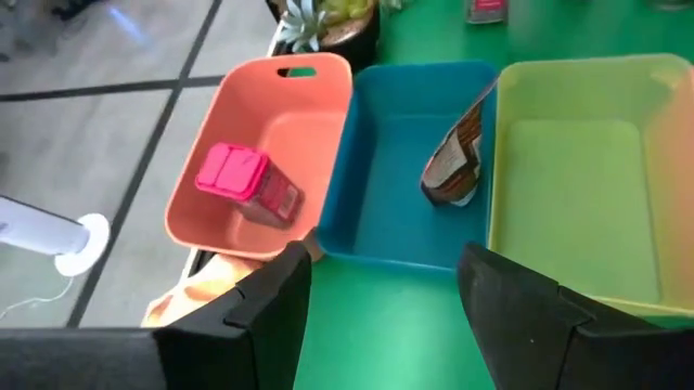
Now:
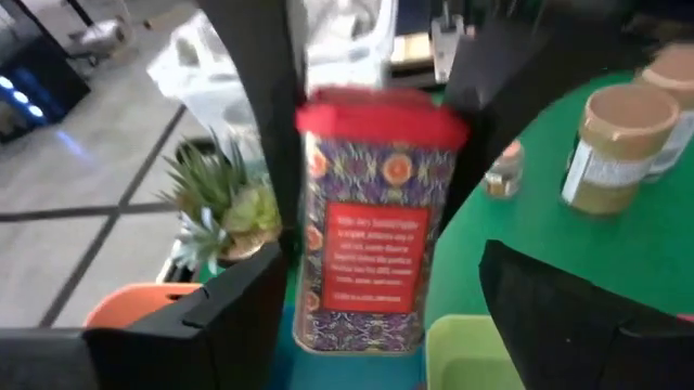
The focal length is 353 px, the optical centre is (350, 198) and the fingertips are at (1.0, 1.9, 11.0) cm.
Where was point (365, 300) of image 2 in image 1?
out of view
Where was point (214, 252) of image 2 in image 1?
[314, 35]
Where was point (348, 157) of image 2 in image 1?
out of view
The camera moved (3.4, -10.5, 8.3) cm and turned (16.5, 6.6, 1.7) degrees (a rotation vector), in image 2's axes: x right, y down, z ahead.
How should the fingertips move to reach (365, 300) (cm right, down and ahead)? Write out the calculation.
In image 1: out of view, so can't triangulate
Depth ≈ 11.0 cm
Right of the camera = (x - centre x) · depth / focal length = (365 - 350) · 11.0 / 353 = 0.5 cm
Down from the camera = (y - centre y) · depth / focal length = (300 - 198) · 11.0 / 353 = 3.2 cm
From the fingertips = (right, down, depth) - fingertips = (0.5, 3.2, 11.0) - (1.0, 1.9, 11.0) = (-0.5, 1.3, 0.0) cm
If I closed now, would that point be between the fingertips? maybe
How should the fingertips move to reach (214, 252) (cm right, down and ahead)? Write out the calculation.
In image 1: (314, 35)
Lens distortion: small
Corrected for the turn = (314, 35) rotated by (-16.5, -6.6, -1.7) degrees = (274, 146)
Disparity in y = 146 - 252 = -106 px
Pixels from centre = 146 - 198 = -52 px
Depth = (focal length · move down - pixels from centre · move ahead) / disparity = (353 · (-10.5) - (-52) · 8.3) / (-106) = (-3706.5 - (-431.6)) / (-106) = -3274.9 / (-106) = 30.9 cm
Right of the camera = (x - centre x) · depth / focal length = (214 - 350) · 30.9 / 353 = -11.9 cm
Down from the camera = (y - centre y) · depth / focal length = (252 - 198) · 30.9 / 353 = 4.7 cm
From the fingertips = (right, down, depth) - fingertips = (-11.9, 4.7, 30.9) - (1.0, 1.9, 11.0) = (-12.9, 2.8, 19.9) cm
If I closed now, would that point be between the fingertips? no
